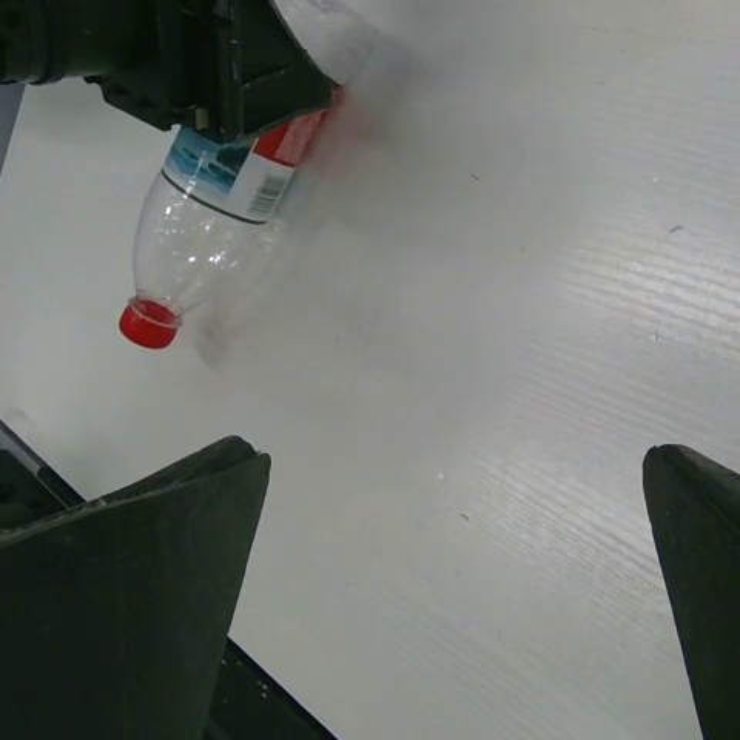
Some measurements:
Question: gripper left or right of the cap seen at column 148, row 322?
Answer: right

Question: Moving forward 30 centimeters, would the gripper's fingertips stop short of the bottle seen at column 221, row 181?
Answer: no

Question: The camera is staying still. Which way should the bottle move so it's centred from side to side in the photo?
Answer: right

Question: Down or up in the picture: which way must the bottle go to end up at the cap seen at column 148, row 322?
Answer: down

